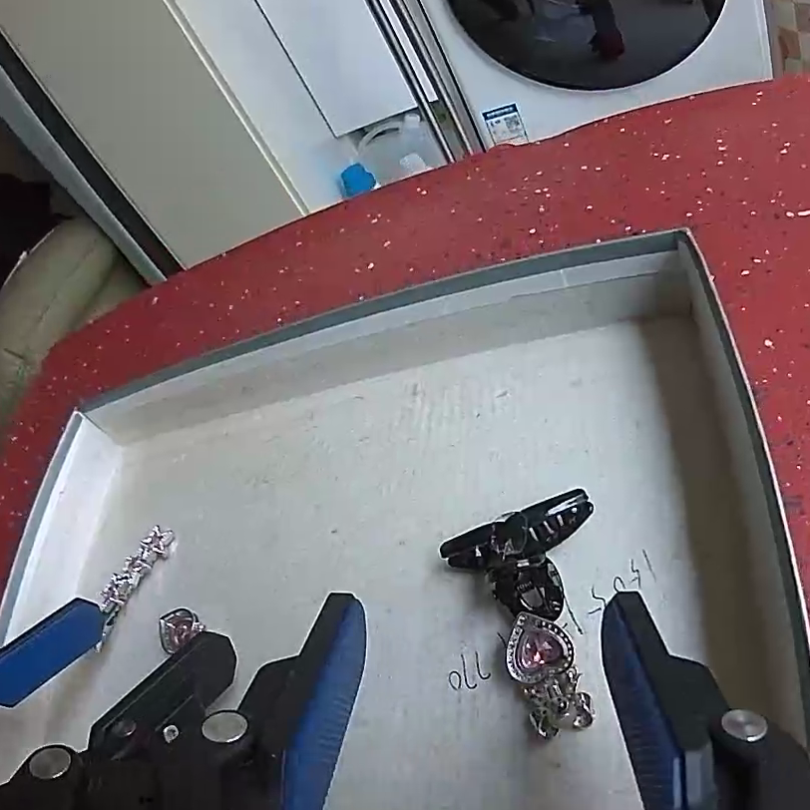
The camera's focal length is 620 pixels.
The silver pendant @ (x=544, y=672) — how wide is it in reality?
1.5 cm
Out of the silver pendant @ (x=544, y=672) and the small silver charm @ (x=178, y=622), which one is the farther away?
the small silver charm
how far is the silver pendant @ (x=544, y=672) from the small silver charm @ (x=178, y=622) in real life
13.5 cm
